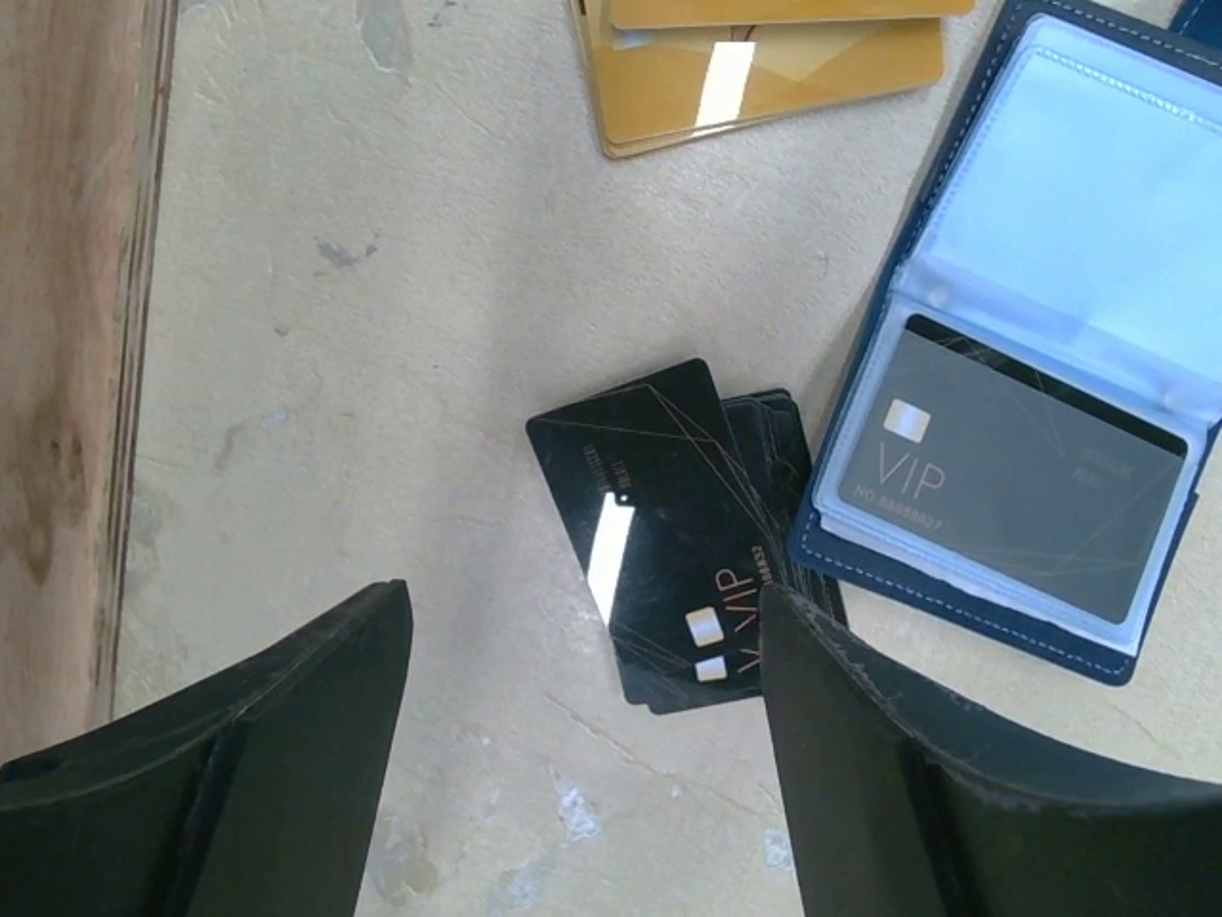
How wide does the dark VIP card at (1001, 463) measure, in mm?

53 millimetres.

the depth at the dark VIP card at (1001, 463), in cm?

21 centimetres.

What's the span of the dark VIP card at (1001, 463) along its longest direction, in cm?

9 centimetres.

